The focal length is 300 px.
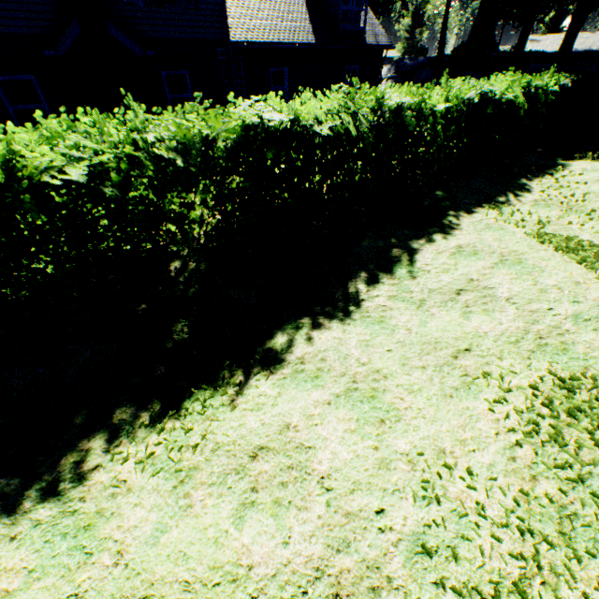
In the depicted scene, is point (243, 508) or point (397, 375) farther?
point (397, 375)

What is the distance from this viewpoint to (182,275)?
510cm

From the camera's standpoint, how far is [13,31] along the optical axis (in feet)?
28.4

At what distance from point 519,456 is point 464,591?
4.46 ft

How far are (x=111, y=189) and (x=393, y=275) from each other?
440 centimetres

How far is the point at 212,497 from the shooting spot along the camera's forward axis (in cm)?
276

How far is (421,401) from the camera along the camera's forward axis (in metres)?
3.45

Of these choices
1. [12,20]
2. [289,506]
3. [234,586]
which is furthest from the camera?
[12,20]

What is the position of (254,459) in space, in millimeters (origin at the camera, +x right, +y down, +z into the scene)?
(-451, 1586, 2977)

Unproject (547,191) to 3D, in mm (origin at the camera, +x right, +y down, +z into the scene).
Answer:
(6716, -2933, 8125)

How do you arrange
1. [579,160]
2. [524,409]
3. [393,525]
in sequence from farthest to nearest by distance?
[579,160], [524,409], [393,525]

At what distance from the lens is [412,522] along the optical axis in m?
2.47

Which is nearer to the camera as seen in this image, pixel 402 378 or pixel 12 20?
pixel 402 378

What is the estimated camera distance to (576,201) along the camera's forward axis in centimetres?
781

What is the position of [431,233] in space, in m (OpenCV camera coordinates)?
(2.77, -1.38, 6.27)

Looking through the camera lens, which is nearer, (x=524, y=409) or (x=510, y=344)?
(x=524, y=409)

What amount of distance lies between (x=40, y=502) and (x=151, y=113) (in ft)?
43.3

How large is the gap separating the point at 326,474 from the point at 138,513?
1.71m

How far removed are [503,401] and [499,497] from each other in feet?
3.75

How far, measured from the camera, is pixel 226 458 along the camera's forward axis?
3016mm

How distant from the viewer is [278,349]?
4.12 m

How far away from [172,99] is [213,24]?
3184 mm

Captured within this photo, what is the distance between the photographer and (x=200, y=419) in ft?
11.1
